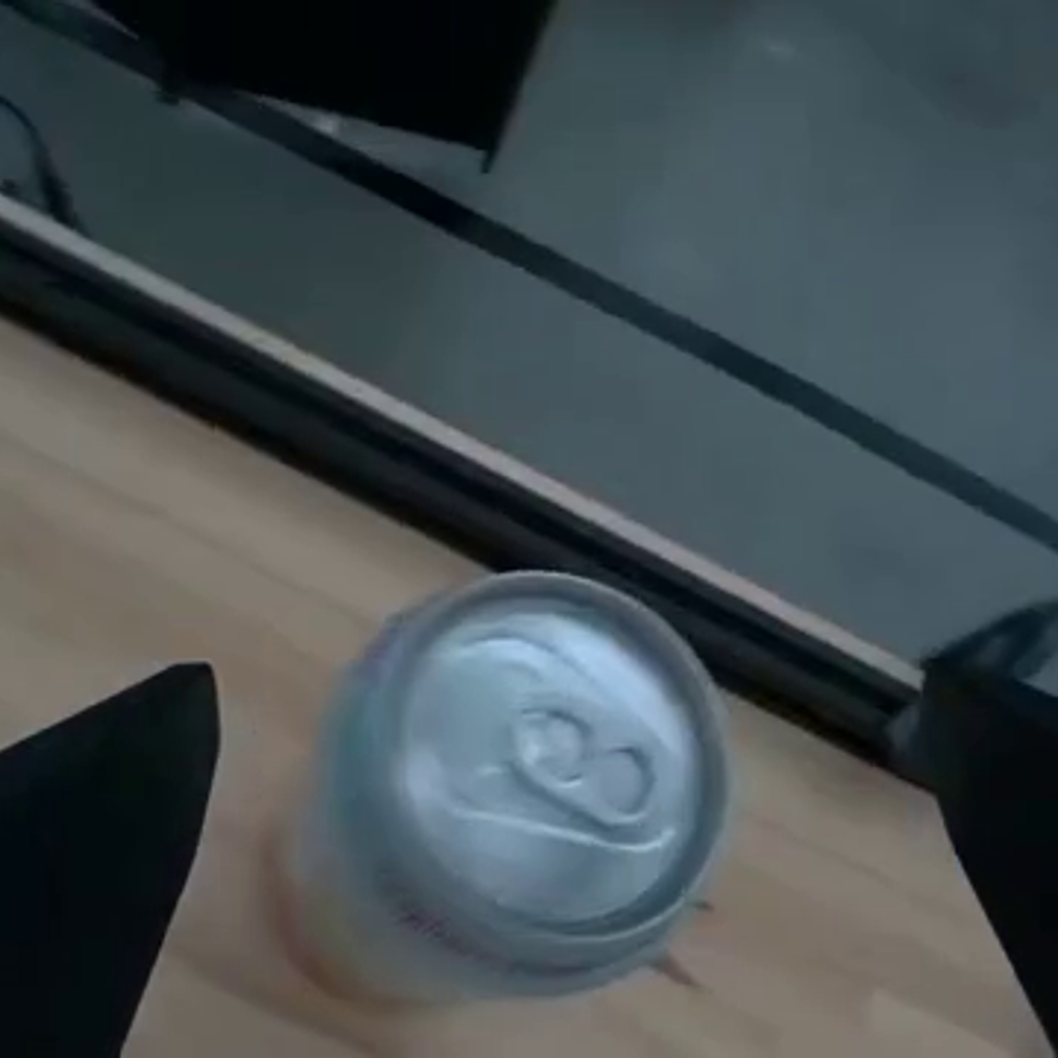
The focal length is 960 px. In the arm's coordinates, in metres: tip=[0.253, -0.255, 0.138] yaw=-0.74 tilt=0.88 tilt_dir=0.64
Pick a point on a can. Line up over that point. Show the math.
Can: pixel (498, 853)
Spot straight below the gripper: (493, 762)
Error right in the image ≈ 0.000 m
Error up in the image ≈ -0.012 m
Image right, in the arm's axes = (cos(yaw), sin(yaw)) = (cos(-0.74), sin(-0.74)) = (0.738, -0.674)
Image up, in the arm's axes = (-sin(yaw), cos(yaw)) = (0.674, 0.738)
Move = error right * image right + error up * image up = 0.000 * (0.738, -0.674) + (-0.012) * (0.674, 0.738) = (-0.008, -0.009) m
Target = tip + move = (0.253, -0.255) + (-0.008, -0.009) = (0.245, -0.264) m
Length of the move = sqrt((-0.008)^2 + (-0.009)^2) = 0.012 m
Lined up before the move (within 0.02 m)? 0.012 < 0.02, so yes
